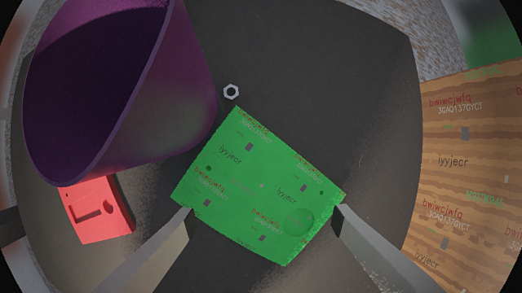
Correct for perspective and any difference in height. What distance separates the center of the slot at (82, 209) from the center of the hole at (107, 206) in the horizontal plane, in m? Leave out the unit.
0.057
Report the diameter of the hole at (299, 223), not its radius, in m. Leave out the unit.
0.032
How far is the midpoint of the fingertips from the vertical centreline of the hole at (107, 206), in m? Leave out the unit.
0.168
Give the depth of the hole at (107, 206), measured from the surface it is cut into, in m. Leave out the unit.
0.006
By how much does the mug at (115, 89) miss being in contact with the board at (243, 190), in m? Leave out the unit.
0.006
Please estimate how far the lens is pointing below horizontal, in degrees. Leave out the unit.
83
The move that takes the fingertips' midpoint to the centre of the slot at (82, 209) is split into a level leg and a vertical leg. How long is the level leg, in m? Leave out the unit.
0.224
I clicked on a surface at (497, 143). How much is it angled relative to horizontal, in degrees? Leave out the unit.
90
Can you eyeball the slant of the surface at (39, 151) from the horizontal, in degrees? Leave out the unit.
90
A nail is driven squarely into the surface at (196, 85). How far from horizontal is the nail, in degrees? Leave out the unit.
0
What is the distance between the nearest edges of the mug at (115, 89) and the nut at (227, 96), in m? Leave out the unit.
0.007
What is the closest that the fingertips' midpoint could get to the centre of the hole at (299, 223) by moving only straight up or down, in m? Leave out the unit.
0.041
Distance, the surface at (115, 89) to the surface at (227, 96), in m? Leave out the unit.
0.104
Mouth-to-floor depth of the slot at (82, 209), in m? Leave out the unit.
0.006
